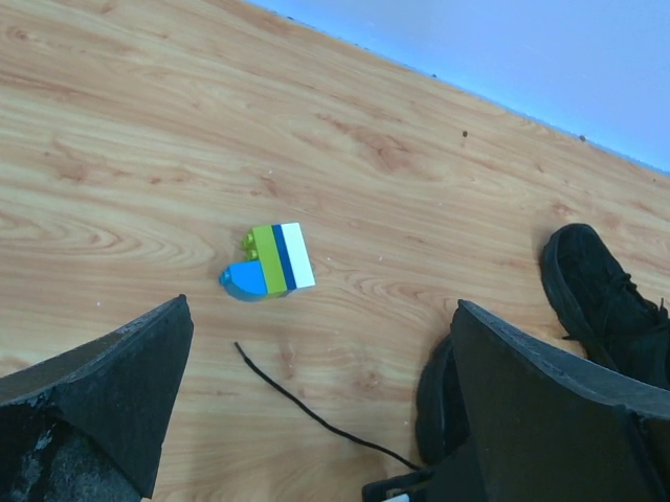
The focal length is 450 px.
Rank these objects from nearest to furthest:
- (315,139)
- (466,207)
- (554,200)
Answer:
(315,139) → (466,207) → (554,200)

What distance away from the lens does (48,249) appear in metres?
0.36

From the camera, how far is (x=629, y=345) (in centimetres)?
53.3

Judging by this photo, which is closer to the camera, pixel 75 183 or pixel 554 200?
pixel 75 183

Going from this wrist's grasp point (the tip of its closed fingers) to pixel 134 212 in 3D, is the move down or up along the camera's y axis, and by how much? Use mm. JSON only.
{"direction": "up", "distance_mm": 53}

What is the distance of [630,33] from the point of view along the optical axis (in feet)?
1.94

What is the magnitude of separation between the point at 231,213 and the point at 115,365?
364 mm

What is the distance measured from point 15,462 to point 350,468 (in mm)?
396

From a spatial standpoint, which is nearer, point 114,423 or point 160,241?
point 114,423

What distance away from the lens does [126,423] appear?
9.8cm

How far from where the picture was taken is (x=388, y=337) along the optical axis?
0.48m

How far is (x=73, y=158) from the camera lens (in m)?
0.40

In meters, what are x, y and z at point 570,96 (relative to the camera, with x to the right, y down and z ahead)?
(0.359, -0.236, 0.697)

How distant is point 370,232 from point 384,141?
131 mm

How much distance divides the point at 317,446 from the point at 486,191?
402 millimetres

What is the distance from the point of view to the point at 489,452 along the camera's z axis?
115 mm

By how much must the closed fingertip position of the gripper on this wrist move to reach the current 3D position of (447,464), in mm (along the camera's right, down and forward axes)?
(63, 92, 85)

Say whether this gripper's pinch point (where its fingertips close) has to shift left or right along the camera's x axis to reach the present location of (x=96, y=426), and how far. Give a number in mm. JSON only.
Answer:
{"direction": "left", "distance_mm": 41}

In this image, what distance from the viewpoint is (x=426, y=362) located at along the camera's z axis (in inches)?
19.24

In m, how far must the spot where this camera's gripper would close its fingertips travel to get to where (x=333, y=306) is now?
0.32

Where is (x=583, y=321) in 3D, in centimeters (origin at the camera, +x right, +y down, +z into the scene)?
(31.3, 8.9, 57.3)

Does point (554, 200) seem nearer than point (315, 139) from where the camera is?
No

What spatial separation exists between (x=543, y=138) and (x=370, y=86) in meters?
0.32

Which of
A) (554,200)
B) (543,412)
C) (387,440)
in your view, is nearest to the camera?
(543,412)

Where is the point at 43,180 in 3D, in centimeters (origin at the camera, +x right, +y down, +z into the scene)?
(-25.0, -6.1, 37.9)

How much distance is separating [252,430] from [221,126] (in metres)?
0.30

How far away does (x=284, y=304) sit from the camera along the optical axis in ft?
1.44
